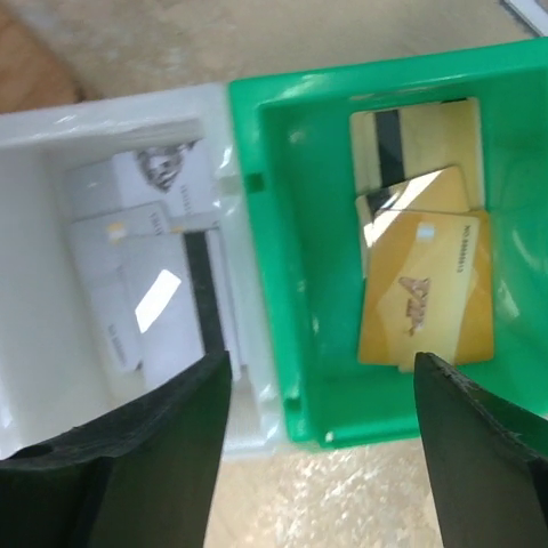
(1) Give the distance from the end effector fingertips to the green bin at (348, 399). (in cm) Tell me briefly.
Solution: I'd put it at 11.9 cm.
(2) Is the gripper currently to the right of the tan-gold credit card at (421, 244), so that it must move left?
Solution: No.
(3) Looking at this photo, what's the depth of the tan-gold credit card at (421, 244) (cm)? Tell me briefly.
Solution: I'd say 25.6 cm.
